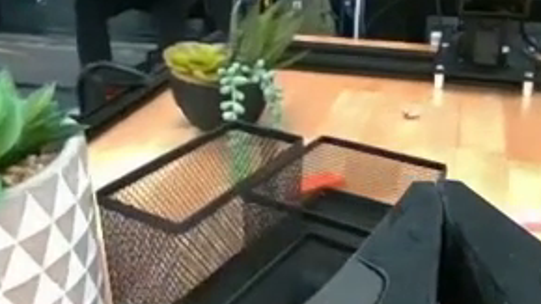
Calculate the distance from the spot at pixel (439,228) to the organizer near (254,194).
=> About 246 mm, straight-line.
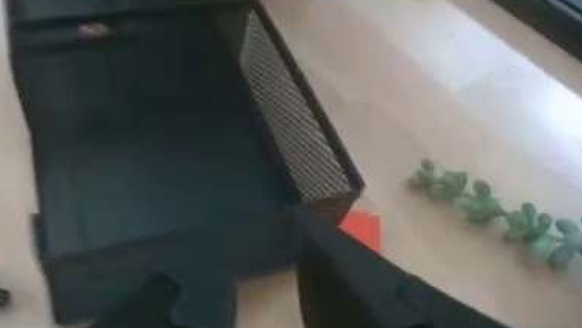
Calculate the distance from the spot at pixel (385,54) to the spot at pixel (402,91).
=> About 31 mm, straight-line.
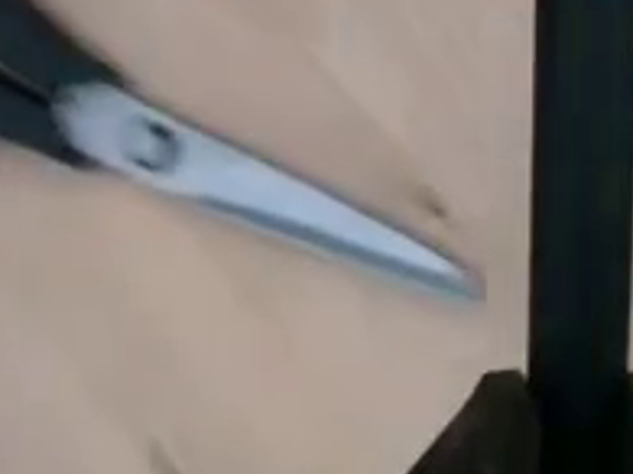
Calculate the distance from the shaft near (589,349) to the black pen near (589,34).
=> About 28 mm, straight-line.
